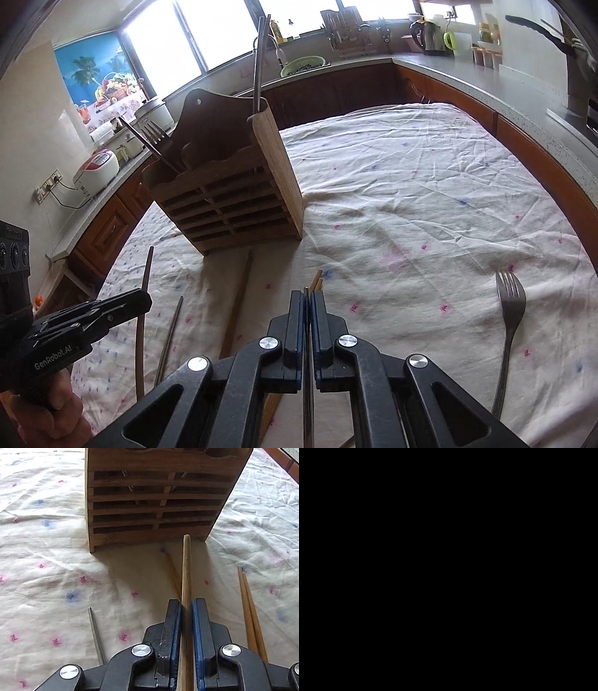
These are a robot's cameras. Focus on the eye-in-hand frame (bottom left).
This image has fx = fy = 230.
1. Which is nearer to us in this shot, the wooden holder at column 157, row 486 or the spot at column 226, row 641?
spot at column 226, row 641
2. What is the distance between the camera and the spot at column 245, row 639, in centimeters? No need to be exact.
21
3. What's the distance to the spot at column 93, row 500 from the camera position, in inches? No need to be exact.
7
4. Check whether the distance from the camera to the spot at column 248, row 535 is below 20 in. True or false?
true
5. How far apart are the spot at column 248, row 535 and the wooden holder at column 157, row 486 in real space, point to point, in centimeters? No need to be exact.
17
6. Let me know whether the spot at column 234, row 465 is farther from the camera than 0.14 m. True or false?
true
